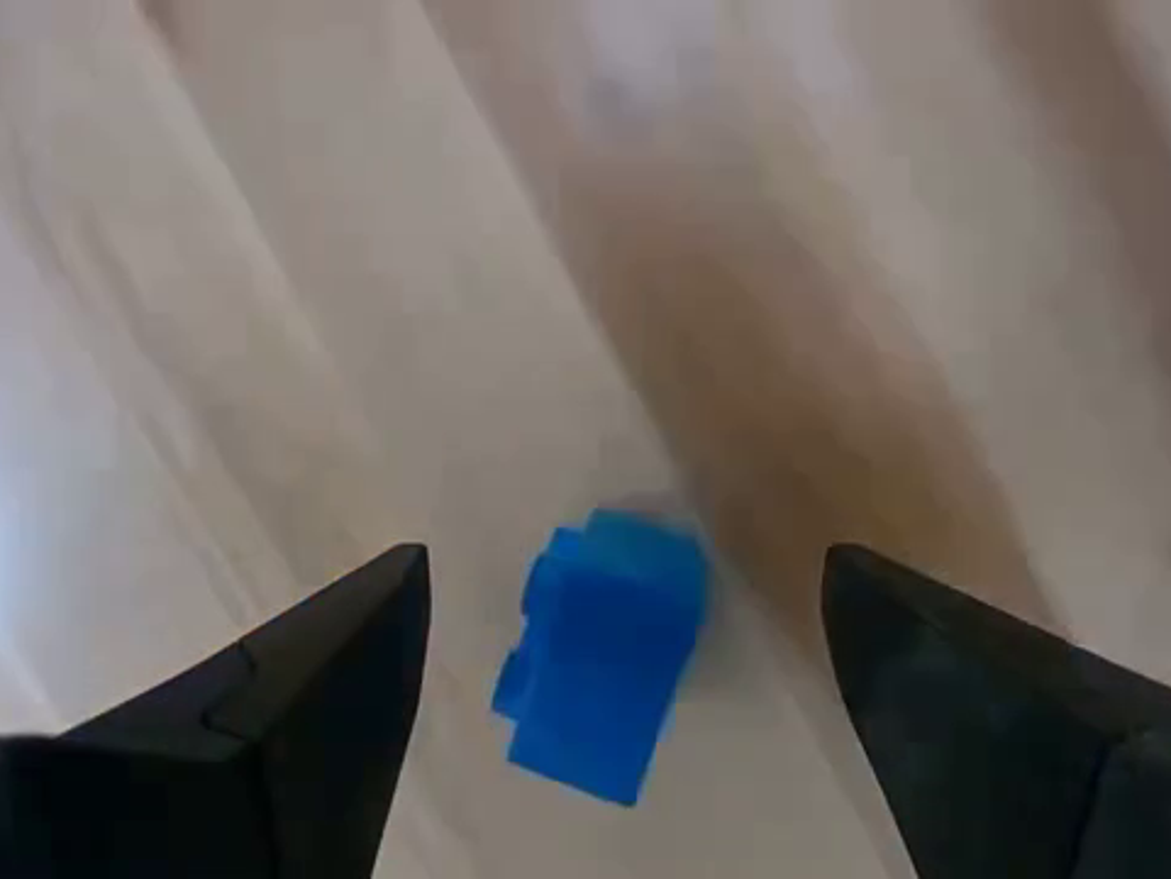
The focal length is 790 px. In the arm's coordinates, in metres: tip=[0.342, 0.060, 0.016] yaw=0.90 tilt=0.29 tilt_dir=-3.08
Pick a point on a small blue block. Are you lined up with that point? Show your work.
Small blue block: pixel (608, 653)
Going straight down, the gripper lands at: (639, 577)
Offset right in the image ≈ -0.005 m
Offset up in the image ≈ -0.010 m
Image right, in the arm's axes = (cos(yaw), sin(yaw)) = (cos(0.90), sin(0.90)) = (0.622, 0.783)
Image up, in the arm's axes = (-sin(yaw), cos(yaw)) = (-0.783, 0.622)
Move = offset right × image right + offset up × image up = -0.005 × (0.622, 0.783) + (-0.010) × (-0.783, 0.622) = (0.005, -0.010) m
New position = tip + move = (0.342, 0.060) + (0.005, -0.010) = (0.347, 0.050) m
Length of the move = √(0.005² + (-0.010)²) = 0.011 m
Lined up (within 0.02 m)? 0.011 < 0.02, so yes
